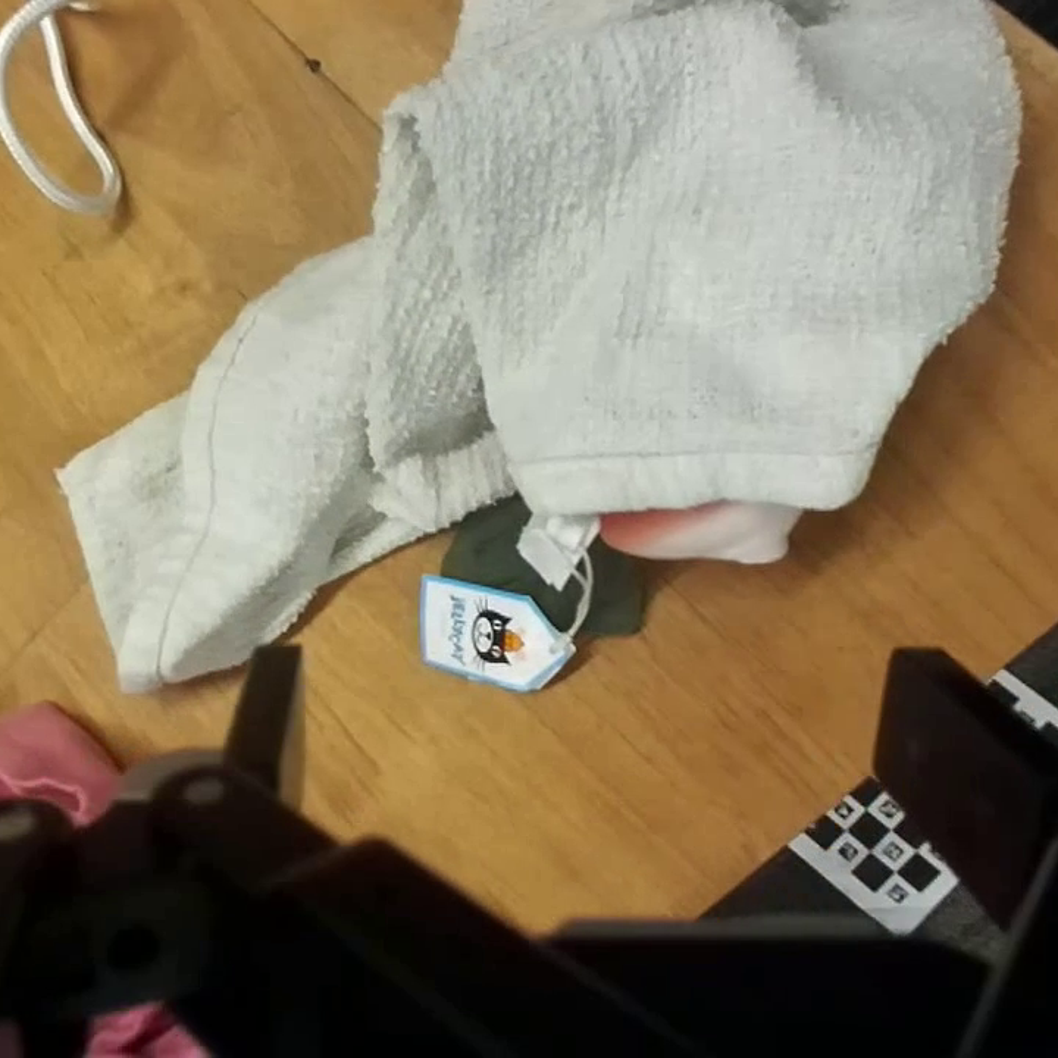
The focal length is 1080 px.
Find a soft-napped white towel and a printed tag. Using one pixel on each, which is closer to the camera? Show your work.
Soft-napped white towel: pixel (645, 299), depth ≈ 26.2 cm
Printed tag: pixel (488, 637), depth ≈ 34.4 cm
Compare the depths: 26.2 < 34.4
Answer: soft-napped white towel
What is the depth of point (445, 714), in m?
0.362
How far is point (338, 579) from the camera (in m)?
0.375
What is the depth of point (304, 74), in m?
0.384
